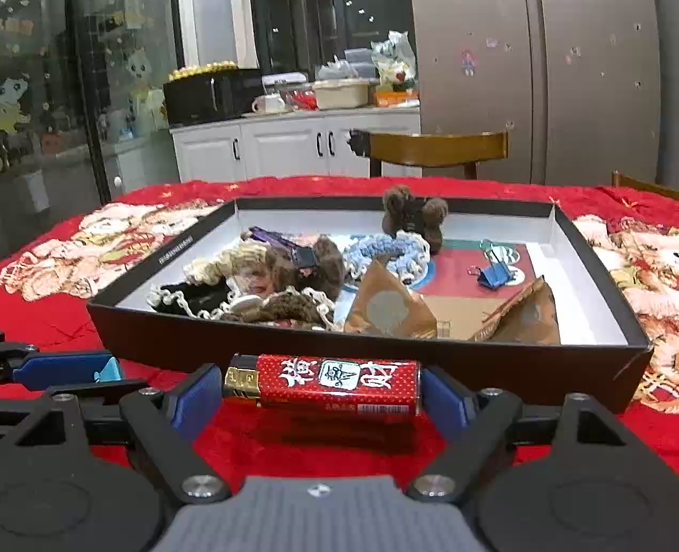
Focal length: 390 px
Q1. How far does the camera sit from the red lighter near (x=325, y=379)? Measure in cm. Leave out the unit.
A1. 13.7

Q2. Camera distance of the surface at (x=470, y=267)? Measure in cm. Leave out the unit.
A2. 29.3

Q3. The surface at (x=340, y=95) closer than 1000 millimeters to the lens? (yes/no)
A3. No.

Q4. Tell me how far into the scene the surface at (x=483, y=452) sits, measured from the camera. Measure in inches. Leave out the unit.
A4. 2.6

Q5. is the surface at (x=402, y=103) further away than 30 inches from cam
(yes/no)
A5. Yes.

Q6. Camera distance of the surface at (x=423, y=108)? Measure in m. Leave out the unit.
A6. 1.262

